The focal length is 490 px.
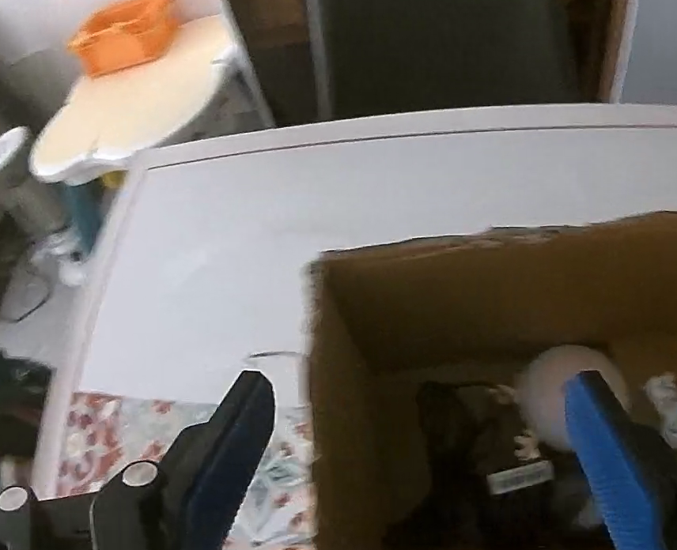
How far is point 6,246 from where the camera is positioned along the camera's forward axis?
1.68 meters

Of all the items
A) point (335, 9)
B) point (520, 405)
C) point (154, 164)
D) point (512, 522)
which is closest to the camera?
point (512, 522)

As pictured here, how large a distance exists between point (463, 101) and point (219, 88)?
60.1cm

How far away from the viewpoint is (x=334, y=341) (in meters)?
0.22

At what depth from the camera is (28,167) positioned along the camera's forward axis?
1176 millimetres

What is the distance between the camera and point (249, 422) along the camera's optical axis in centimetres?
9.9

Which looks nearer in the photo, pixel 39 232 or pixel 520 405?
pixel 520 405

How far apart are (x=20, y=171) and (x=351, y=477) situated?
4.541 feet

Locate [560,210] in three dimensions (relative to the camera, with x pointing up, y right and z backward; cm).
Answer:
(5.3, 18.1, -36.8)

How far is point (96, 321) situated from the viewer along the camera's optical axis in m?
0.42

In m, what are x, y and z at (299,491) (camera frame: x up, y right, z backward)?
(-0.145, -0.030, -0.304)

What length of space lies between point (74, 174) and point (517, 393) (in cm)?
115.6

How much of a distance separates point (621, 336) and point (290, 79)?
105.2 cm

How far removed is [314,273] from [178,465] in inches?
4.98

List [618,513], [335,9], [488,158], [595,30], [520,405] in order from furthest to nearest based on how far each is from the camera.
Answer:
[595,30]
[335,9]
[488,158]
[520,405]
[618,513]

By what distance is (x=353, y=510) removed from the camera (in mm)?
198

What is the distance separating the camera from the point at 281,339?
369mm

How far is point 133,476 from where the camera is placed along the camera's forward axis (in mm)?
78

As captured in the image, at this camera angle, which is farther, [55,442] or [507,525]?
[55,442]

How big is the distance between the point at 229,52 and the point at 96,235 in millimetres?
662

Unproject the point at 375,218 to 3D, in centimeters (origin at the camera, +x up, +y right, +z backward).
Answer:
(4.8, 3.1, -40.8)

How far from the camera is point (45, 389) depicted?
458 mm

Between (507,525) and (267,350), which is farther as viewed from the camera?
(267,350)
